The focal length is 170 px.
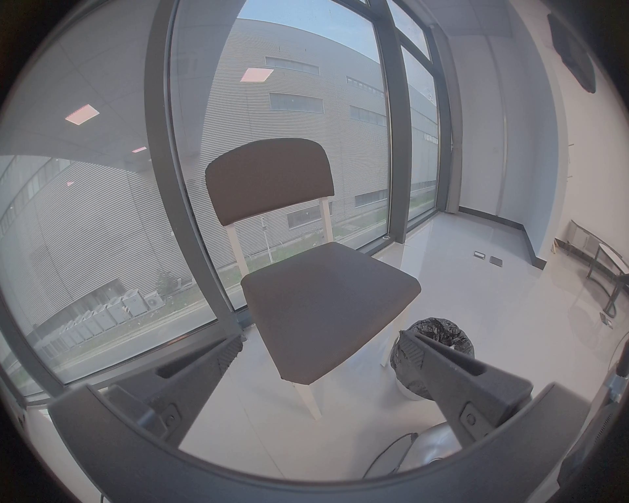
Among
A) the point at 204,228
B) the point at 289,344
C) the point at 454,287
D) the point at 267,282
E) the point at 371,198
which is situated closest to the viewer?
the point at 289,344

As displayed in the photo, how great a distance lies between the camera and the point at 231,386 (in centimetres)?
51.5

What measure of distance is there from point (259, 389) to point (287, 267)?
1.616ft

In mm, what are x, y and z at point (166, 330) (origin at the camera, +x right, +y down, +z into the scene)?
(-702, 374, 602)

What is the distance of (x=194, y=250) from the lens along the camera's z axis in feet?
1.712

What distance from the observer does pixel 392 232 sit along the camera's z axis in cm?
143.0

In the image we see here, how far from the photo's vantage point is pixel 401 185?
123.8 centimetres

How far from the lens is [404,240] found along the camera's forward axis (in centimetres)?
139.0

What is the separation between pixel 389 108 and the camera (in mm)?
1013

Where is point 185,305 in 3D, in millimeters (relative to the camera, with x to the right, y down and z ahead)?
(-589, 242, 640)

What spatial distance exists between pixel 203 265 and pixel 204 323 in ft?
1.195

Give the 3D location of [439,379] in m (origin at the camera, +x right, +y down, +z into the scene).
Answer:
(0.054, 0.055, 0.052)

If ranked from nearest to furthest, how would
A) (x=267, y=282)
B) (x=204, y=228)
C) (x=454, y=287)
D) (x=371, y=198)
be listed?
(x=267, y=282), (x=204, y=228), (x=454, y=287), (x=371, y=198)

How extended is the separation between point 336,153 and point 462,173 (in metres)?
2.137

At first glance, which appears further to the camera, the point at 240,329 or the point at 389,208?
the point at 389,208

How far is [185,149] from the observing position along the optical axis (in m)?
0.468

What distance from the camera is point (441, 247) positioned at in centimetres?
123.8

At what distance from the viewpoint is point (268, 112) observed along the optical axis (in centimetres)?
59.7

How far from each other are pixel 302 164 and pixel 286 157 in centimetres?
5.3

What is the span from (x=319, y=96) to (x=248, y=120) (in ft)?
1.397

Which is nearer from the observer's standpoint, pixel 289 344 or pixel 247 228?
pixel 289 344

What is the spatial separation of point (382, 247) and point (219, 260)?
1148 mm

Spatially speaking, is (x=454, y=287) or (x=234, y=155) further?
(x=454, y=287)
